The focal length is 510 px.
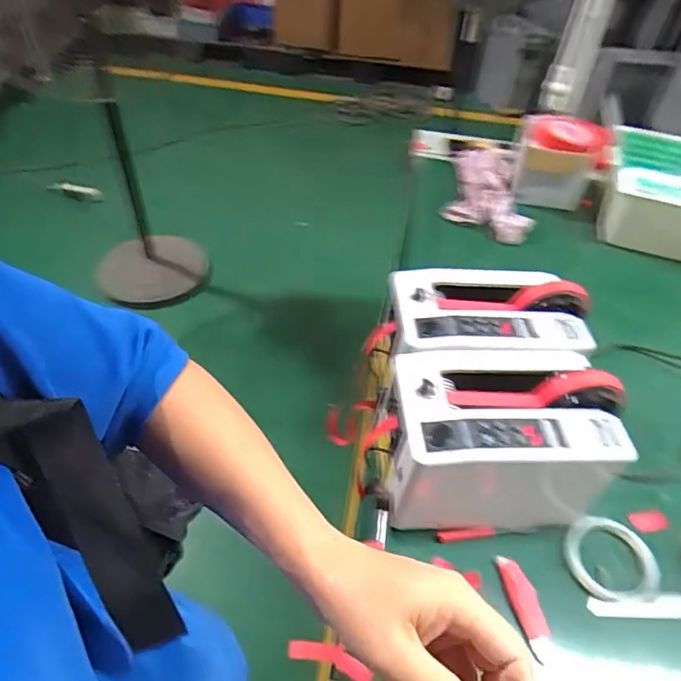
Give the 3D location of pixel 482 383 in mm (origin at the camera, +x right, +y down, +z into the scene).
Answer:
(150, 46, 538)

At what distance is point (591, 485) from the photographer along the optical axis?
533 mm

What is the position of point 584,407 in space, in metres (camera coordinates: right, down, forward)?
(0.245, 0.067, 0.510)

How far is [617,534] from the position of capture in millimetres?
553

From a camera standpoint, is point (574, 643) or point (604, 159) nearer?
point (574, 643)

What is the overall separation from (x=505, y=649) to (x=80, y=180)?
243.3 cm

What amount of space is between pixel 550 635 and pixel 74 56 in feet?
8.204

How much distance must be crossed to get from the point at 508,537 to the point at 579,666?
0.128 meters

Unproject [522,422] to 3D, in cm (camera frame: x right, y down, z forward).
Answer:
(17.6, 7.9, 49.0)

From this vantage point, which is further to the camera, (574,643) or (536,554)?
(536,554)

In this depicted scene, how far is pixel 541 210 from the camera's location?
3.347 ft

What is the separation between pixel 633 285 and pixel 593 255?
8.9cm

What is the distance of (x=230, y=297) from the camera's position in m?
1.899

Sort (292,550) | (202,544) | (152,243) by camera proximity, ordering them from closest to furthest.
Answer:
(292,550) < (202,544) < (152,243)

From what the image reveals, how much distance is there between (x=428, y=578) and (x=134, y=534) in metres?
0.165

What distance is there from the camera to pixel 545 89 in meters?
1.142

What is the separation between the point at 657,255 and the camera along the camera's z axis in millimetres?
947

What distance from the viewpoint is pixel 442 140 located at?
1243 millimetres

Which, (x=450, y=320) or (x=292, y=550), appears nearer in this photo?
(x=292, y=550)

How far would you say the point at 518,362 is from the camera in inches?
21.70

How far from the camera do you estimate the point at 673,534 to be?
56.9cm

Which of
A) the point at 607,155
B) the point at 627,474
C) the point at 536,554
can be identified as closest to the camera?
the point at 536,554

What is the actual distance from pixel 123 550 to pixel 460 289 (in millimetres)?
484
